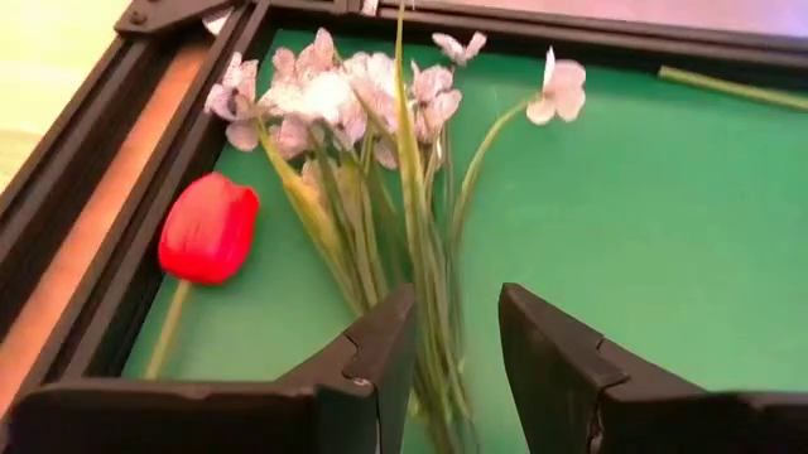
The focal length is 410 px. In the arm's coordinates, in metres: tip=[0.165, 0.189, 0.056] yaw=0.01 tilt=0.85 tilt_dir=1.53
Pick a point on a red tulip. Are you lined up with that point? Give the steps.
Red tulip: at (207, 227)
Where the gripper would land if lowered straight down: (427, 350)
Error right in the image ≈ -0.094 m
Error up in the image ≈ 0.049 m
Image right, in the arm's axes = (cos(yaw), sin(yaw)) = (cos(0.01), sin(0.01)) = (1.000, 0.010)
Image up, in the arm's axes = (-sin(yaw), cos(yaw)) = (-0.010, 1.000)
Move = error right × image right + error up × image up = -0.094 × (1.000, 0.010) + 0.049 × (-0.010, 1.000) = (-0.094, 0.048) m
Goal = tip + move = (0.165, 0.189) + (-0.094, 0.048) = (0.071, 0.237) m
Distance to move = √((-0.094)² + 0.048²) = 0.106 m
Lined up (within 0.02 m)? 0.106 ≥ 0.02, so no
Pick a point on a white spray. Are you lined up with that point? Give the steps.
White spray: at (331, 93)
Where the gripper would land if lowered straight down: (427, 350)
Error right in the image ≈ -0.047 m
Error up in the image ≈ 0.124 m
Image right, in the arm's axes = (cos(yaw), sin(yaw)) = (cos(0.01), sin(0.01)) = (1.000, 0.010)
Image up, in the arm's axes = (-sin(yaw), cos(yaw)) = (-0.010, 1.000)
Move = error right × image right + error up × image up = -0.047 × (1.000, 0.010) + 0.124 × (-0.010, 1.000) = (-0.048, 0.124) m
Goal = tip + move = (0.165, 0.189) + (-0.048, 0.124) = (0.117, 0.313) m
Distance to move = √((-0.048)² + 0.124²) = 0.133 m
Lined up (within 0.02 m)? 0.133 ≥ 0.02, so no
